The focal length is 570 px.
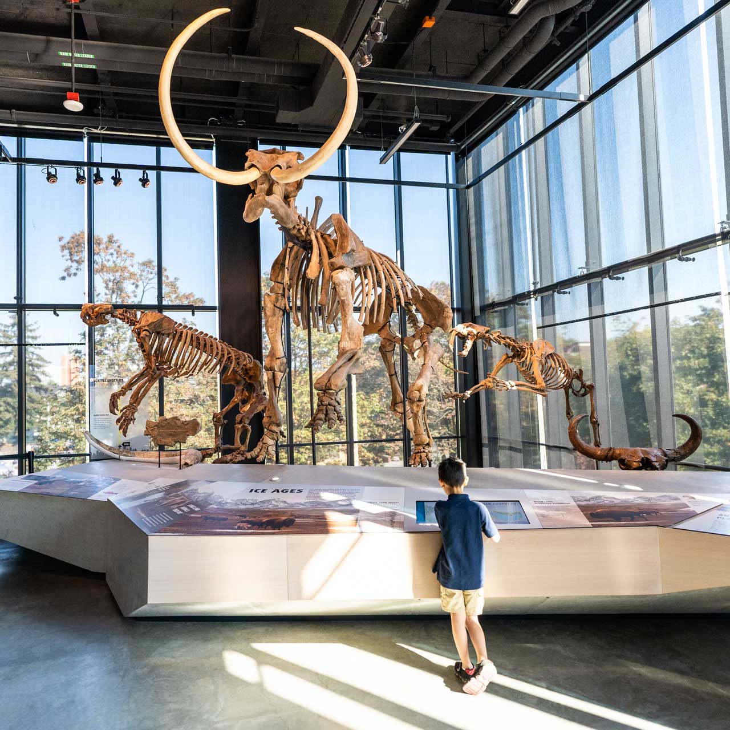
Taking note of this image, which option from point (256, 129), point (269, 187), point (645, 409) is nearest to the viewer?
point (269, 187)

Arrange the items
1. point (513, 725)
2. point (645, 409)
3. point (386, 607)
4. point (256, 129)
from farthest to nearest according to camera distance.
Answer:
point (256, 129) > point (645, 409) > point (386, 607) > point (513, 725)

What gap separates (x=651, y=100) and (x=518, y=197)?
10.9 ft

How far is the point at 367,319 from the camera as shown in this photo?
649 centimetres

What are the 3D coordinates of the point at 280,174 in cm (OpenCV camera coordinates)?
(-65, -145, 431)

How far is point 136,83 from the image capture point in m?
10.2

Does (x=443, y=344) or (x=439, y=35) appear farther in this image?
(x=443, y=344)

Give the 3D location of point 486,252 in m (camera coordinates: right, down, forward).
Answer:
(2.63, -2.42, 12.23)

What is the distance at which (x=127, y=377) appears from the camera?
1070 centimetres

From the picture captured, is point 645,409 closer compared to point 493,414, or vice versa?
point 645,409

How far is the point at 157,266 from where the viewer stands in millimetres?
11039

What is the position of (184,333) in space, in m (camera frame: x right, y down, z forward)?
(-2.16, -0.38, 6.77)

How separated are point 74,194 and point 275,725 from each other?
10.9m

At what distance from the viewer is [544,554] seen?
10.7 feet

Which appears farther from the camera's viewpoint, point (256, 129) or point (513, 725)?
point (256, 129)

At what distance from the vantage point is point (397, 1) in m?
6.62

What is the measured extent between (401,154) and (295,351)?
16.5 ft

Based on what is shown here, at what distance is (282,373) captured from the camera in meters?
5.76

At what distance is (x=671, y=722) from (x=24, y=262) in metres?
11.6

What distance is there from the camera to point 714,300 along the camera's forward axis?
6836 millimetres

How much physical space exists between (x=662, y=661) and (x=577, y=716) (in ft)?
2.94

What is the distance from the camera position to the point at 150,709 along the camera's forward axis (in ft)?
9.52

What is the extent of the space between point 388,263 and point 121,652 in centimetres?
441
